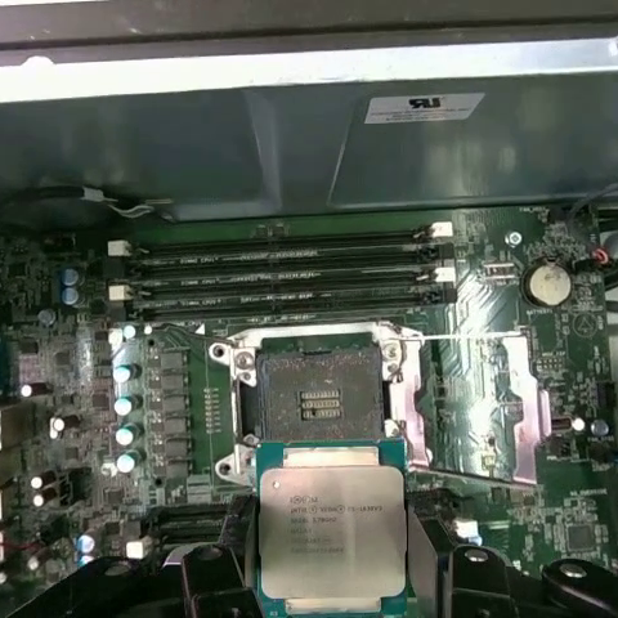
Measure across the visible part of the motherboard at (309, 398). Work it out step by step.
True span ≈ 28.0 cm
Edges: (1, 415), (610, 383)
Span in the image = √((610 - 1)² + (415 - 383)²) = 610 px
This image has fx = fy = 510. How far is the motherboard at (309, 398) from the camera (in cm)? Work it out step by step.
Distance = focal length × true span / span in the image = 510 × 28.0 / 610 = 23.4 cm
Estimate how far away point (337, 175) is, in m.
0.193
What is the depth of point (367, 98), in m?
0.130
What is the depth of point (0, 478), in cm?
22.4
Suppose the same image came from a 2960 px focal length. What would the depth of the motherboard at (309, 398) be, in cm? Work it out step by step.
Distance = focal length × true span / span in the image = 2960 × 28.0 / 610 = 135.9 cm
